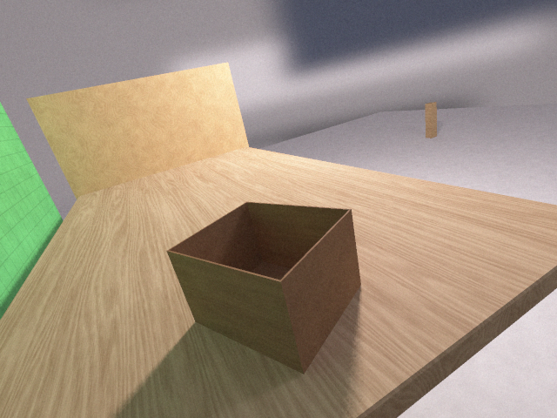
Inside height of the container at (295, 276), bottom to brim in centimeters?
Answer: 8.9
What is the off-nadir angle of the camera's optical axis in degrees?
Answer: 68
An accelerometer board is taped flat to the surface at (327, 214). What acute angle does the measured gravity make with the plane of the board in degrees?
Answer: 0
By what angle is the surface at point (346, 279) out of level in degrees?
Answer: 90
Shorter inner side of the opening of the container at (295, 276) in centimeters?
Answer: 11.8
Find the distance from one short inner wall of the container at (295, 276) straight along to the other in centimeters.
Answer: 13.8
